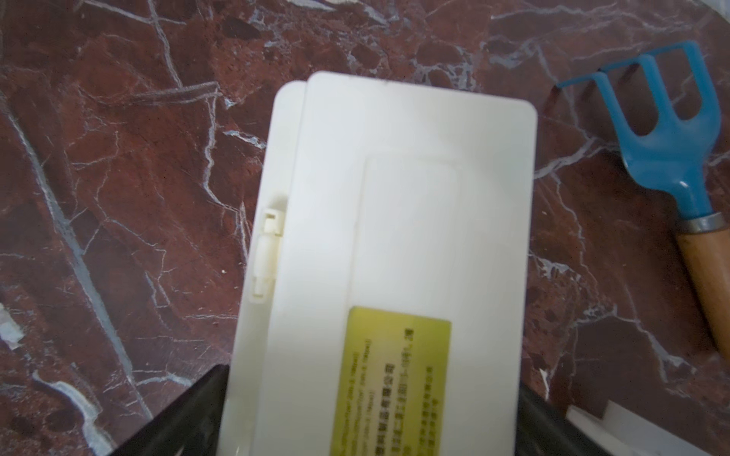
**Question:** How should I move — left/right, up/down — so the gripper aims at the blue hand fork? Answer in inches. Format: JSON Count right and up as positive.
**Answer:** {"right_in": 7.0, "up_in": 2.0}

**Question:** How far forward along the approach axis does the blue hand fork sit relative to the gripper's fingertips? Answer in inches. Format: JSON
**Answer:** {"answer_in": 3.7}

